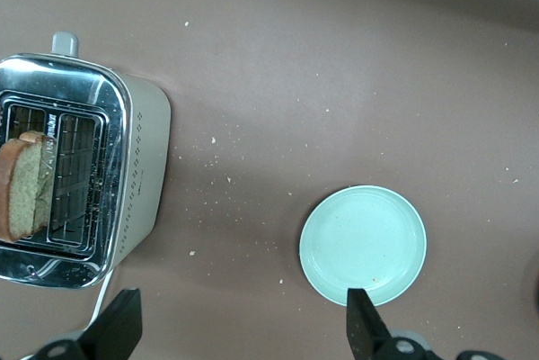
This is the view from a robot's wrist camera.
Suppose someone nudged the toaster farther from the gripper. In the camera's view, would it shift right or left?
Left.

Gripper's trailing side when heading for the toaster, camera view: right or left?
Right.

